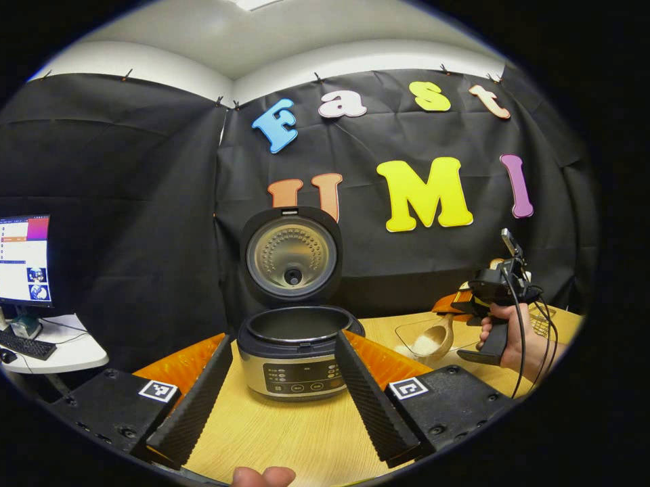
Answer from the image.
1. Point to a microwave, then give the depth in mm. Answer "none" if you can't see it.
none
2. Point to a rice cooker, then give the depth in mm. Answer "none" if you can't see it.
(298,352), 251 mm
